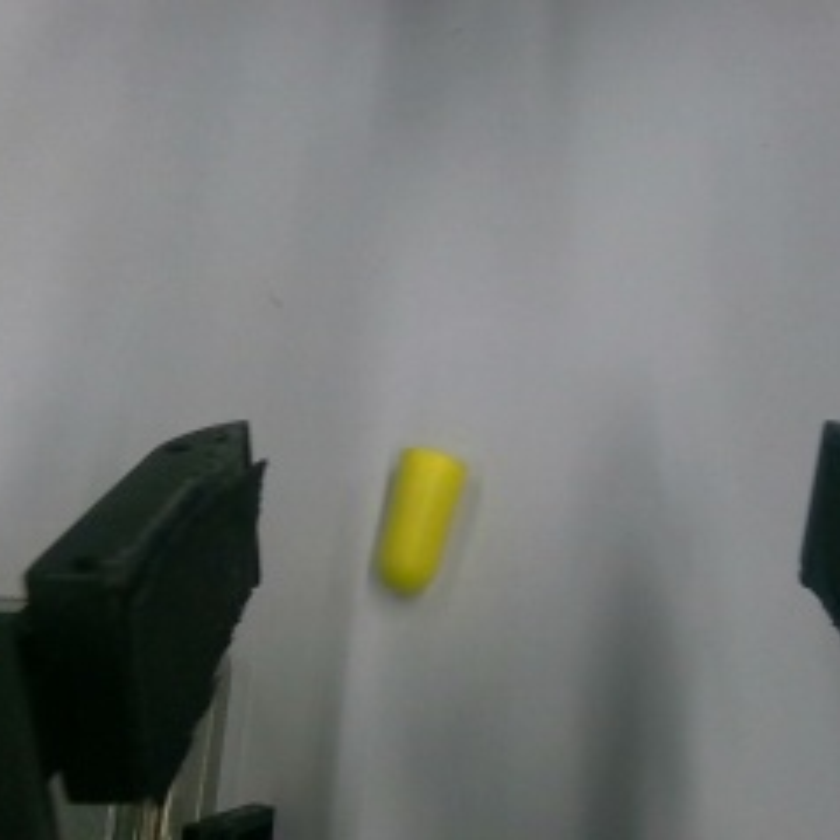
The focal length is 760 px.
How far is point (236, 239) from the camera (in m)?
0.166
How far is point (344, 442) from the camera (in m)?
0.149
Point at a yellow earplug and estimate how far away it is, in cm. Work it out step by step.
Pixel: (432, 474)
Endpoints: (398, 588), (436, 454)
Apparent size = √((436 − 398)² + (588 − 454)²) = 139 px
Physical size ≈ 2.4 cm
Distance = focal length × physical size / apparent size = 760 × 2.4 / 139 = 13.1 cm
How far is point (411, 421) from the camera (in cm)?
15.0
